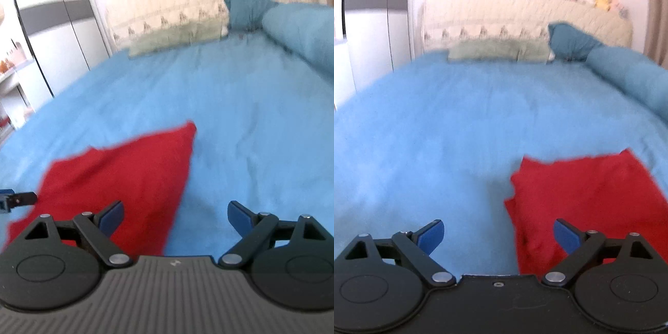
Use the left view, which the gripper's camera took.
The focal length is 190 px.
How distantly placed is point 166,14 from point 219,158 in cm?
144.7

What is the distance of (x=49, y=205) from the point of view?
0.23m

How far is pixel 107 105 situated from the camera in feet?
1.76

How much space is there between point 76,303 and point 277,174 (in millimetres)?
220

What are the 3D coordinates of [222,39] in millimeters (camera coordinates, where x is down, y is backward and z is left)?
(-732, -887, -310)

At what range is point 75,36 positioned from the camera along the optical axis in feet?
3.75

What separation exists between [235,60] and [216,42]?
459 millimetres

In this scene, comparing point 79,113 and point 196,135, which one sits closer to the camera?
point 196,135

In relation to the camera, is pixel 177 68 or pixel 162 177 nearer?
pixel 162 177

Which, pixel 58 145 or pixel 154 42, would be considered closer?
pixel 58 145

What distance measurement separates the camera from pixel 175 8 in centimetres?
106.6

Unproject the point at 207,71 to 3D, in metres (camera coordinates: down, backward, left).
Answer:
(-0.298, -0.538, -0.125)

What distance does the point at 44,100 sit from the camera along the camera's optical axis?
0.98 m

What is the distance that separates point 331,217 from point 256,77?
399mm

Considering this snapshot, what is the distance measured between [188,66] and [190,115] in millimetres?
402

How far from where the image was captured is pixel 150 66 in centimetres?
81.1

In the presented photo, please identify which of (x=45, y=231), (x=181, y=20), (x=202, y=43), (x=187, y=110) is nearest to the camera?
(x=45, y=231)

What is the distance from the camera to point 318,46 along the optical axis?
0.28 metres

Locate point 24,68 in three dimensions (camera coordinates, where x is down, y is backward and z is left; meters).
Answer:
(-0.577, -0.788, 0.862)

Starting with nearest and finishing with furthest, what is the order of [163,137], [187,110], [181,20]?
[163,137] → [187,110] → [181,20]

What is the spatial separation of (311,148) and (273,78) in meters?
0.27

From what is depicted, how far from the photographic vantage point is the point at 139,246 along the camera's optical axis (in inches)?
6.55

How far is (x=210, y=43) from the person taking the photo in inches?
35.48
